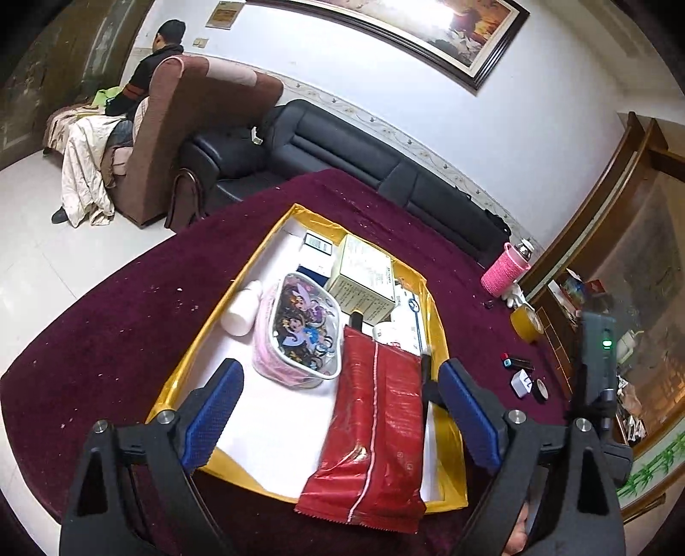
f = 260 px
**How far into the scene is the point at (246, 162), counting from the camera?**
1.185 m, roughly.

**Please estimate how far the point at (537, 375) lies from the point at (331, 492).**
I get 0.618 m.

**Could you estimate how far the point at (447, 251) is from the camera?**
Approximately 0.695 m.

